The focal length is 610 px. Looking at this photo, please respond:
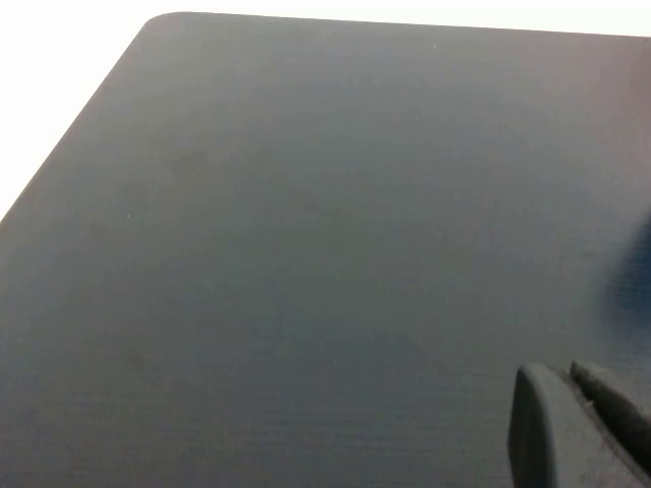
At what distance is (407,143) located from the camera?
1.199ft

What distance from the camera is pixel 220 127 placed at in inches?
14.80

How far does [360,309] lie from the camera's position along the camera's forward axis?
10.44 inches

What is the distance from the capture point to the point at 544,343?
252mm

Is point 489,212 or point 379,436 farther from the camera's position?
point 489,212

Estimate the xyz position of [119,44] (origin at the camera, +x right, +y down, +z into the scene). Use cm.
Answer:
(-16.2, -16.7, 49.6)

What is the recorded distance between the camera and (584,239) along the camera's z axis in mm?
301

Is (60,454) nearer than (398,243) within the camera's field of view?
Yes

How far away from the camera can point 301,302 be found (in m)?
0.27

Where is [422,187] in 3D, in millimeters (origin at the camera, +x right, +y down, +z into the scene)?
(55, -35, 332)

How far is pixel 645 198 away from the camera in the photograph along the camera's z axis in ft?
1.07

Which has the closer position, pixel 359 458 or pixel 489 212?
pixel 359 458

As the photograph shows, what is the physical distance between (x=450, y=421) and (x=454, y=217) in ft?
0.40

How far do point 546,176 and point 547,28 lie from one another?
222 millimetres

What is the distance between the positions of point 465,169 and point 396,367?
0.15 meters

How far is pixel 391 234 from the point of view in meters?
0.30

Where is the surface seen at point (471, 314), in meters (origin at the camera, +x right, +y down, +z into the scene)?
(0.064, 0.027, 0.263)

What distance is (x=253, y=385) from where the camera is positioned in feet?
0.78

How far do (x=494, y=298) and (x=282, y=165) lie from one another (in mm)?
142

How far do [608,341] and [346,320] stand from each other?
107mm

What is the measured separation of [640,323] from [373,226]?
125mm
